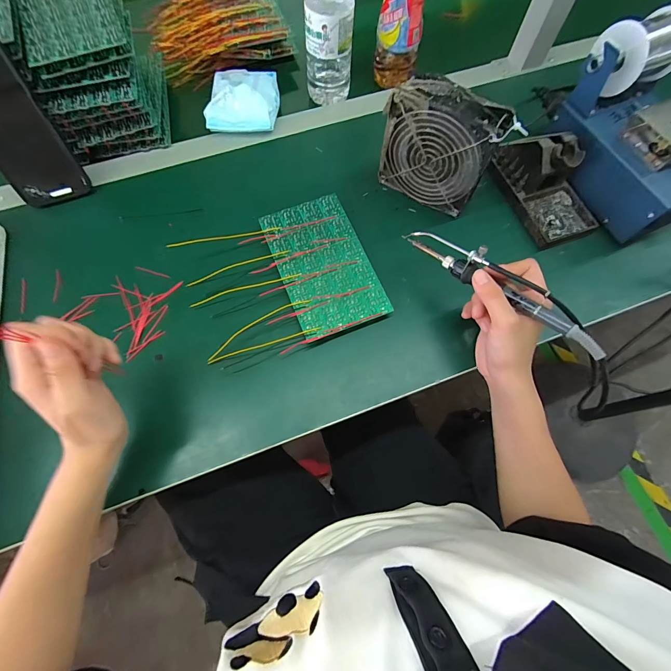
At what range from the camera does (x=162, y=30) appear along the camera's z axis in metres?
0.519

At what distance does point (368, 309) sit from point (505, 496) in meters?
0.257

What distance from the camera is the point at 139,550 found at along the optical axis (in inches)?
36.94

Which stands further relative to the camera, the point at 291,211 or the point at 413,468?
the point at 413,468

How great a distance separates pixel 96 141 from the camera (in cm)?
43.1

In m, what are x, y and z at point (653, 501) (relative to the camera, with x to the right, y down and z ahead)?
(0.955, 0.498, 0.997)

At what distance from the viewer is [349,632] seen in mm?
199

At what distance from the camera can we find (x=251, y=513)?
1.337 feet

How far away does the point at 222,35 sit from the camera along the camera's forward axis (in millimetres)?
503

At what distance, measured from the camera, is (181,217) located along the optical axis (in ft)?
1.401

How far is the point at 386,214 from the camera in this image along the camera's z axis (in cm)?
44.1

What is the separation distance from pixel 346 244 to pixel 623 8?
1152 mm

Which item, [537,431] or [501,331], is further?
[537,431]

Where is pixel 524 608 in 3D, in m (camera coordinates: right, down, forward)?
(0.113, 0.163, 0.198)

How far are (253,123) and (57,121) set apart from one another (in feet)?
0.766

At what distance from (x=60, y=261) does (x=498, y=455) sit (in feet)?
1.844

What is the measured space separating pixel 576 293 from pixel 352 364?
303 mm

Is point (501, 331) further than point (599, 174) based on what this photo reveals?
No

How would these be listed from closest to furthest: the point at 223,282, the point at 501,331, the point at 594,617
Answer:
the point at 594,617, the point at 501,331, the point at 223,282

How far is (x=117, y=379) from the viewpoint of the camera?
0.346 meters

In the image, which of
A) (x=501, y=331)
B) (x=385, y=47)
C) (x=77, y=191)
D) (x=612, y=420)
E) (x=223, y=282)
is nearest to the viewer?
(x=501, y=331)

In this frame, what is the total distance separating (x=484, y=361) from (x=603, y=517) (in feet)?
3.574

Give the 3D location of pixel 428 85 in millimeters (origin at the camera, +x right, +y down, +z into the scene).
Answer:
(95, -257, 341)
